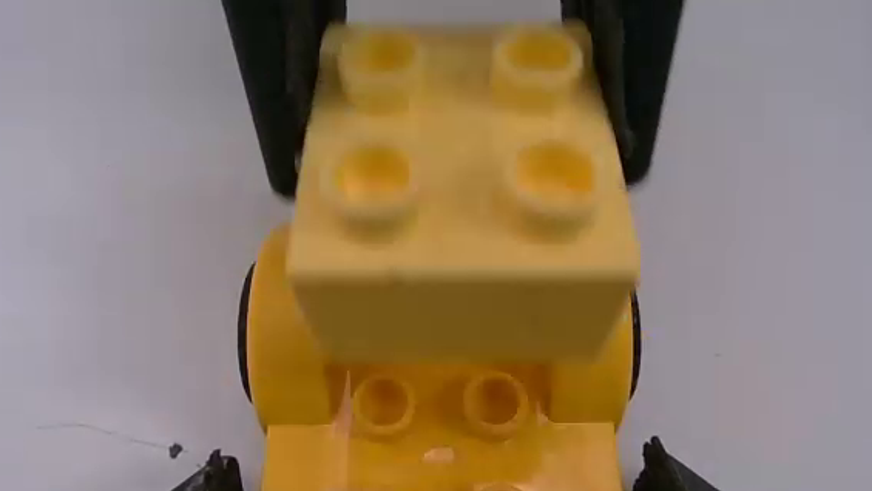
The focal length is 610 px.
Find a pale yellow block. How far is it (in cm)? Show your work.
Pixel: (465, 230)
Endpoints: (298, 194), (625, 194)
Size in pixels = 625 - 298 = 327 px
Real size ~ 3.3 cm
Depth = focal length * real size / size in pixels = 610 * 3.3 / 327 = 6.2 cm
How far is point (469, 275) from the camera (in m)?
0.057
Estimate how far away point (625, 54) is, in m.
0.063
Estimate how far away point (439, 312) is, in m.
0.063
